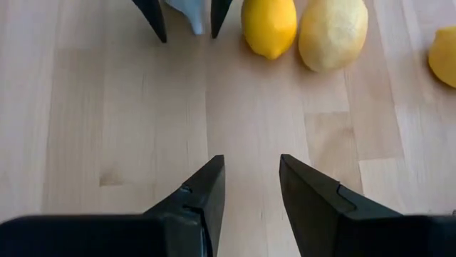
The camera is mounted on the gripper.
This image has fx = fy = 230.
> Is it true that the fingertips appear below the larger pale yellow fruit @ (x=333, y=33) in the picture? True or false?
True.
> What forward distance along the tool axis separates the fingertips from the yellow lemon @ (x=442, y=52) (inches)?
5.5 inches.
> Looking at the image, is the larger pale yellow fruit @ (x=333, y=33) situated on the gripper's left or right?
Right, as far as I can tell.
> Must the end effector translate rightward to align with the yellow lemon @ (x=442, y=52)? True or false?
True
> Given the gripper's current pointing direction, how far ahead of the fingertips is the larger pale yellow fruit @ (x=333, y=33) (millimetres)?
Approx. 108 millimetres.
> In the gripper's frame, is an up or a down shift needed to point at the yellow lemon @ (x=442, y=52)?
For pointing at the yellow lemon @ (x=442, y=52), the required vertical shift in the gripper's own frame is up.
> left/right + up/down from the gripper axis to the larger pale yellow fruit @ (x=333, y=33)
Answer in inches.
Move the gripper 3.0 inches to the right and 2.4 inches up.
